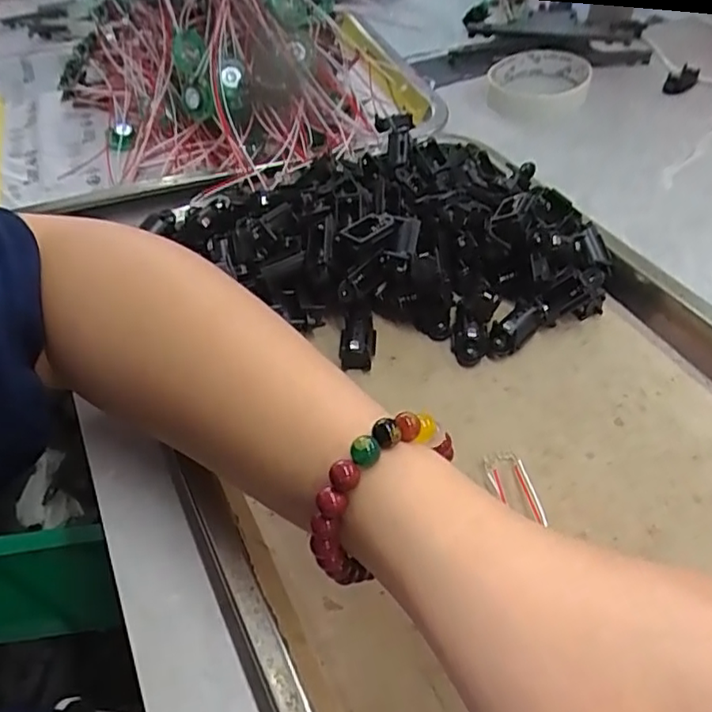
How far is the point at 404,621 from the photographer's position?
0.225 metres

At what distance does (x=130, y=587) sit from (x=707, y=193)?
406mm

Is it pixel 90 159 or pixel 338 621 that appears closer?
pixel 338 621

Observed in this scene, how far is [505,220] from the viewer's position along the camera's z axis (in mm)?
319

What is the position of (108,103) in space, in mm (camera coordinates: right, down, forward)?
(-197, -202, 486)

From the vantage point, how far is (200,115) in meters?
0.408

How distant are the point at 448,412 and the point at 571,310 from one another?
0.294 feet

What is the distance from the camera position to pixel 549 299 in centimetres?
31.4

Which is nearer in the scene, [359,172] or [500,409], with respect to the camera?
[500,409]

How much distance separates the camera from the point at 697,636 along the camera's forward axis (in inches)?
4.57

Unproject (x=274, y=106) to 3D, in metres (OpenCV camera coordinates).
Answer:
(-0.053, -0.162, 0.395)

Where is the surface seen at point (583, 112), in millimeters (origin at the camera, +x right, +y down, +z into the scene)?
(176, -189, 473)

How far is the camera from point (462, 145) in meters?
0.389

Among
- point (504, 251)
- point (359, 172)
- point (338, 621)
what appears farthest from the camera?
point (359, 172)

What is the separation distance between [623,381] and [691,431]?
0.119ft

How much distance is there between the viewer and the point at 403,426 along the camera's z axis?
16.4 centimetres

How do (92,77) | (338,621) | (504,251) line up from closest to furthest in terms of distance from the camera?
(338,621) < (504,251) < (92,77)

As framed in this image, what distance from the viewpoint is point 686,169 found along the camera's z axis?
419 millimetres

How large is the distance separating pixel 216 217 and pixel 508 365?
17.7 cm

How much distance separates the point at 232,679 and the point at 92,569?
1.263 feet

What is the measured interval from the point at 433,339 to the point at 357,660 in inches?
6.27

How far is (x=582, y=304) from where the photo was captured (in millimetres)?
310

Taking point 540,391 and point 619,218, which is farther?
point 619,218
